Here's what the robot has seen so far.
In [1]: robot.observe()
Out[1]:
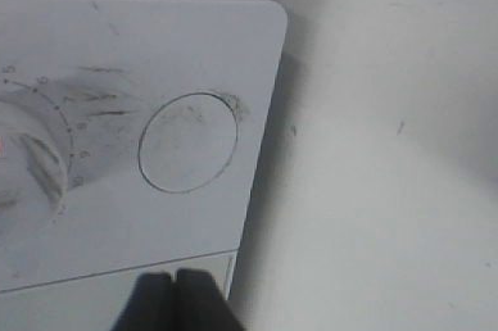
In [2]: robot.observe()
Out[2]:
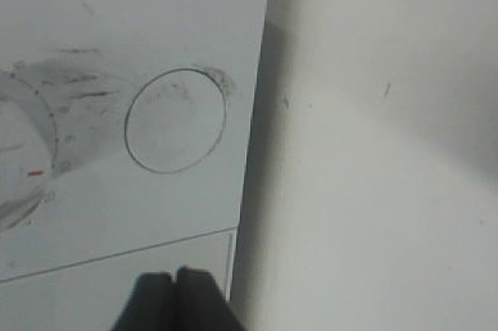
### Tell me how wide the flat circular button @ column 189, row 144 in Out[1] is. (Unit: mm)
approximately 35 mm

